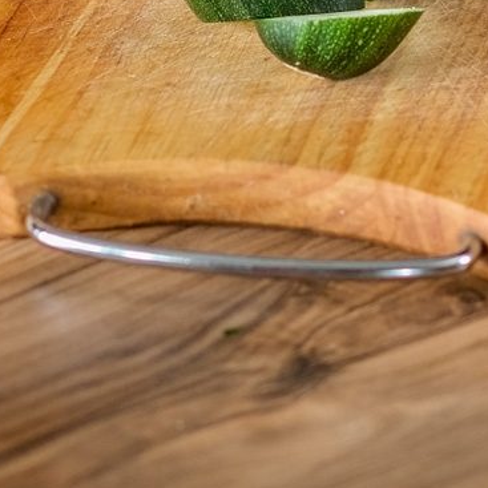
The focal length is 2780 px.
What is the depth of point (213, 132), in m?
0.789
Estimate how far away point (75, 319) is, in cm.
74.9
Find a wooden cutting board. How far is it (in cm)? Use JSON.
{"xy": [446, 140], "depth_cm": 78.6}
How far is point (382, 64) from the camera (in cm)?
82.4
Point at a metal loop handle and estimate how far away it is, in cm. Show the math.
Position in the image: (238, 262)
Edges: (31, 234), (466, 270)
Span in the image = sqrt((466 - 31)^2 + (270 - 234)^2) = 436 px
Physical span ≈ 11.8 cm
Distance = focal length * physical span / span in the image = 2780 * 11.8 / 436 = 75.2 cm
